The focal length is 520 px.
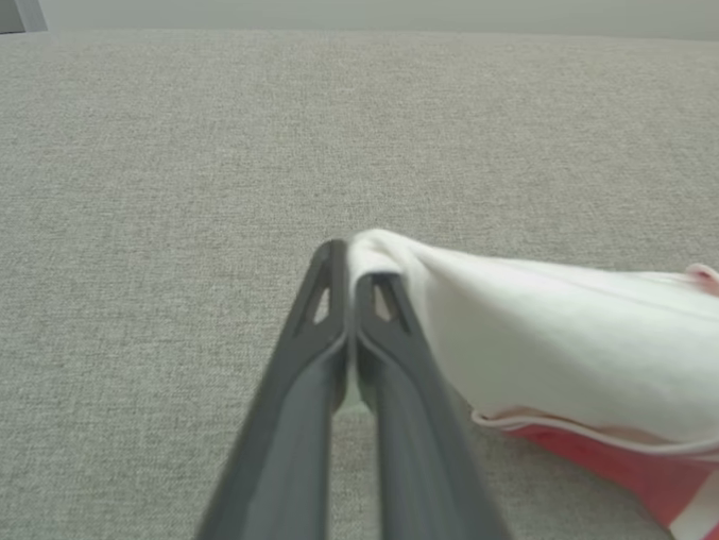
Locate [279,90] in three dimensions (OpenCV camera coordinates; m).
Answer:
(-0.048, -0.110, 0.304)

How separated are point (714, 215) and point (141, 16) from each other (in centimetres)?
62.5

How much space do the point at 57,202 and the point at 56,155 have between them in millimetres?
38

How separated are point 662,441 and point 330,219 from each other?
15.2cm

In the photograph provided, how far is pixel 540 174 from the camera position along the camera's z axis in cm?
25.9

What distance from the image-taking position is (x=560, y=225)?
0.775 feet

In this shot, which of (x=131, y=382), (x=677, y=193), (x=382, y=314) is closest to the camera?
(x=382, y=314)

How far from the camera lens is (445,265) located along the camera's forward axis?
9.9cm

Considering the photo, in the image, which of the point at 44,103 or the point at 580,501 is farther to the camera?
the point at 44,103

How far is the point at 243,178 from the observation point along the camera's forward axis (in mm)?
246

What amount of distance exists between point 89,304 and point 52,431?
4.9cm

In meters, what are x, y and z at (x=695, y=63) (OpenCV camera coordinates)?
(0.249, -0.153, 0.378)

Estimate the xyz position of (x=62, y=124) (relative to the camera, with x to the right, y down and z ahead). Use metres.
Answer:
(-0.165, -0.080, 0.270)

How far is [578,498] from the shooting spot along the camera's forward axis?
167 mm

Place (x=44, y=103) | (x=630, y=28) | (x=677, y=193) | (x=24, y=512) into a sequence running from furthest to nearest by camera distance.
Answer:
(x=630, y=28) > (x=44, y=103) > (x=677, y=193) > (x=24, y=512)

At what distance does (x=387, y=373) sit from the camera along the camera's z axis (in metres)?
0.075

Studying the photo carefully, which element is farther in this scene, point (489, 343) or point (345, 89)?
point (345, 89)

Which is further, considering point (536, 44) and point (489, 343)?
point (536, 44)

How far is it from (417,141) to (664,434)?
0.195 metres

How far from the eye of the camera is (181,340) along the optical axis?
0.618 feet

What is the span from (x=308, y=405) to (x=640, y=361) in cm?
6.8

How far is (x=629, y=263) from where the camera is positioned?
0.225m

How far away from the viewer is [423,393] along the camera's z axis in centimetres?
7.1
